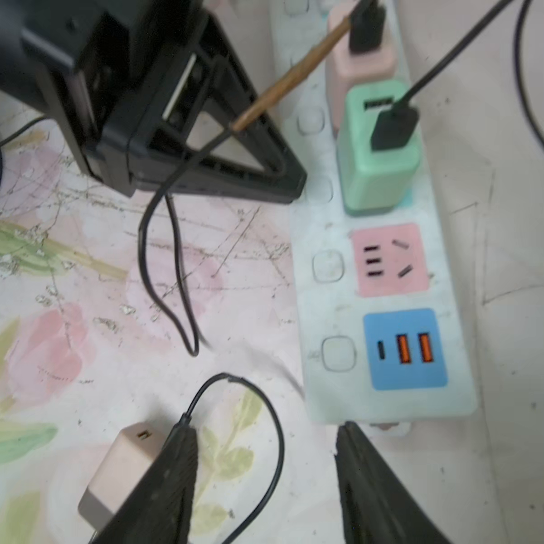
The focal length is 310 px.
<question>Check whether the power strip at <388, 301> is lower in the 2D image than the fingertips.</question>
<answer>No</answer>
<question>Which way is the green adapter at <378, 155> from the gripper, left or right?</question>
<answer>Right</answer>
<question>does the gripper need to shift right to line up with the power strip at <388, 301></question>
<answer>Yes</answer>
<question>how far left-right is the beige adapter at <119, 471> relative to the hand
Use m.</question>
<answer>0.080 m left</answer>
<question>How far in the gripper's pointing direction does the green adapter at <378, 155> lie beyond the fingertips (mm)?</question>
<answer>~67 mm</answer>
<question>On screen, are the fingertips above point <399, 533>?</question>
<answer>Yes</answer>
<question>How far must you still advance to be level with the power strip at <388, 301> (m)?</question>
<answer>~0.068 m</answer>
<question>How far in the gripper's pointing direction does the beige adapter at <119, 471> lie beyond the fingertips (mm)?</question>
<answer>~41 mm</answer>
